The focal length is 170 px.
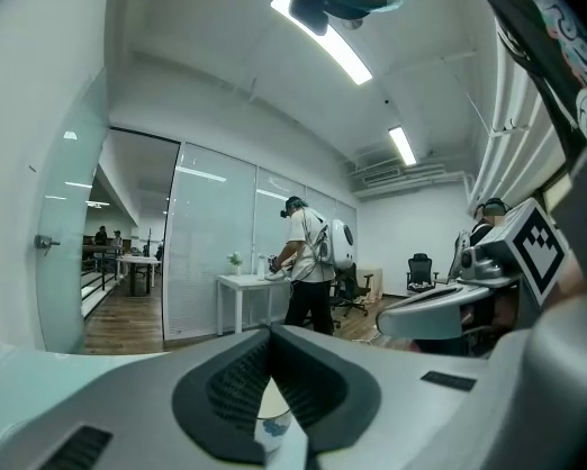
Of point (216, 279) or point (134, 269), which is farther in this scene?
point (134, 269)

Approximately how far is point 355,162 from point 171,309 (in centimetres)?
447.1

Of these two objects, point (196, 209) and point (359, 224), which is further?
point (359, 224)

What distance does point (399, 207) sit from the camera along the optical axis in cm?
407.1

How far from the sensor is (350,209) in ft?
13.86

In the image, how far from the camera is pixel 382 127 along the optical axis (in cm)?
267.8

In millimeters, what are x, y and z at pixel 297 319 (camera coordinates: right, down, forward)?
(46, 713, 1340)

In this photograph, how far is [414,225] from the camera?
383.3 centimetres

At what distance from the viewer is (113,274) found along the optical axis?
234.9cm

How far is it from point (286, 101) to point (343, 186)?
2396 millimetres

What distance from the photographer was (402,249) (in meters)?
3.96

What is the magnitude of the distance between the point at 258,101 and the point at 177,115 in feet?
4.16

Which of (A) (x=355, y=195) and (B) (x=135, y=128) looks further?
(A) (x=355, y=195)

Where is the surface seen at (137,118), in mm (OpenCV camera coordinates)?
(-1613, -1298, 1167)

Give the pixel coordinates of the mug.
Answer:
(273, 419)

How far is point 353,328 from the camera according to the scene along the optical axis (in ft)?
7.08

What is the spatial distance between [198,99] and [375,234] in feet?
15.16

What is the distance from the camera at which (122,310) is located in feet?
5.00
